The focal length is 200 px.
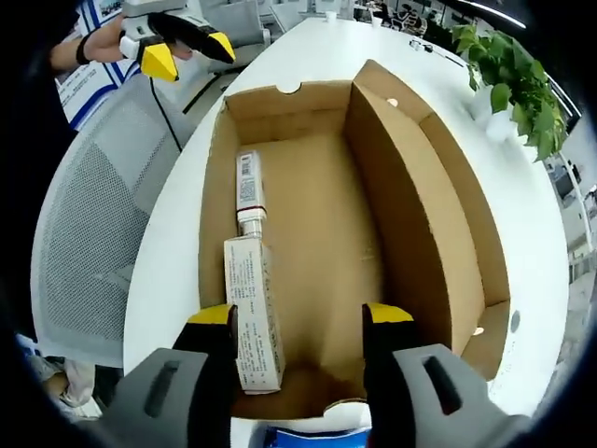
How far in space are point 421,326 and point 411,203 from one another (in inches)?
3.82

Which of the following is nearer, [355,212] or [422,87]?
[355,212]

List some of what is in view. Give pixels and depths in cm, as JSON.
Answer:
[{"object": "tube", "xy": [248, 189], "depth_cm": 19.2}, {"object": "open shoe box", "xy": [322, 210], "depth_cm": 21.1}, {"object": "small white carton", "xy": [252, 313], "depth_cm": 11.6}]

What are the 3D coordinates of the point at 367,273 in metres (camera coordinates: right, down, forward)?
(0.068, 0.052, 0.183)

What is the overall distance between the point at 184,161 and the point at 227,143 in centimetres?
12.3

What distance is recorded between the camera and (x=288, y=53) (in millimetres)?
418

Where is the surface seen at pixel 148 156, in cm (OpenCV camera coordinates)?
(-23.2, -9.9, 22.6)

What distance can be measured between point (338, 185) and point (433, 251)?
13.7 cm

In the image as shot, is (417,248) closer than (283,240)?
Yes

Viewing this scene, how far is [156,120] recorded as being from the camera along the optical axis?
22.2 centimetres

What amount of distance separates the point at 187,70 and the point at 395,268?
221.2 centimetres

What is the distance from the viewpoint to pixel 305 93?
0.621 feet

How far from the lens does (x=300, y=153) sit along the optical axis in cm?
24.4

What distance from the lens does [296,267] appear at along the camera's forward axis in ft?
0.615

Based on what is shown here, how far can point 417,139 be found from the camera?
193 mm

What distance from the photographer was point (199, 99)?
1.604 m

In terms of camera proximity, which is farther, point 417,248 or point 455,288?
point 417,248

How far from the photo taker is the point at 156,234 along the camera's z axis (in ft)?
0.693
